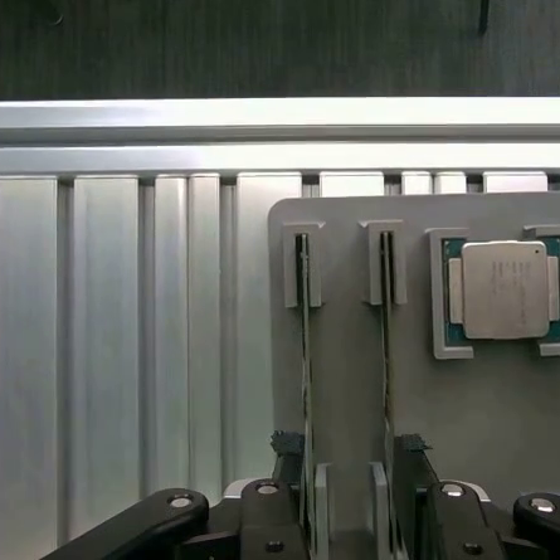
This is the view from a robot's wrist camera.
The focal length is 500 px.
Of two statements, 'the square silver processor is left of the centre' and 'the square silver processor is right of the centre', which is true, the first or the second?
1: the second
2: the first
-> 1
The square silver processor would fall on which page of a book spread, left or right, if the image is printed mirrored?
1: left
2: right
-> 1
